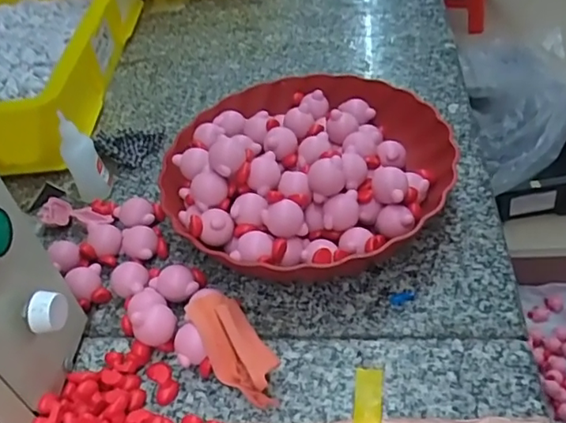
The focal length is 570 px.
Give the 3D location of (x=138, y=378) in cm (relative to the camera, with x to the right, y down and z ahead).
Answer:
(-10.1, 11.7, 39.7)

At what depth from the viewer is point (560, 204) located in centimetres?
144.7

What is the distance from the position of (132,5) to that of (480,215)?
0.656 meters

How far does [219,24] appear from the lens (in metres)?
0.834

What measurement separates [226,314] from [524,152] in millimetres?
1241

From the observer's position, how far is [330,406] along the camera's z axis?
0.367 metres

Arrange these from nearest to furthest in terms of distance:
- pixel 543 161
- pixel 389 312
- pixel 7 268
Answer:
pixel 7 268 < pixel 389 312 < pixel 543 161

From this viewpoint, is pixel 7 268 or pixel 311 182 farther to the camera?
pixel 311 182

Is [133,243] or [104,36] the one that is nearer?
[133,243]

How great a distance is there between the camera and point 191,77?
72.7cm

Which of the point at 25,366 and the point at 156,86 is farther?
the point at 156,86

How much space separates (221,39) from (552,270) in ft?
2.915

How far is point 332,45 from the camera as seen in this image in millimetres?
742

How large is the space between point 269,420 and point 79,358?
15.3 centimetres

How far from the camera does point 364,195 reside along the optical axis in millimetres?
460

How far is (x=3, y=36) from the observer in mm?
823

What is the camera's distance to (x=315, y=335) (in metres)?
0.413

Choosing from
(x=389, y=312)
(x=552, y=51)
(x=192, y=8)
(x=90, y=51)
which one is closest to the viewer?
(x=389, y=312)

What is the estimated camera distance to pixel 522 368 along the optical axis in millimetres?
369

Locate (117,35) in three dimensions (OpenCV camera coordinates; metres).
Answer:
(-0.230, -0.245, 0.791)

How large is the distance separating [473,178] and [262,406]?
0.930 feet

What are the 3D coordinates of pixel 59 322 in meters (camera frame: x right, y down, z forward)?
(-0.137, 0.068, 0.350)

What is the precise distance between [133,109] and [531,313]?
95.2 centimetres
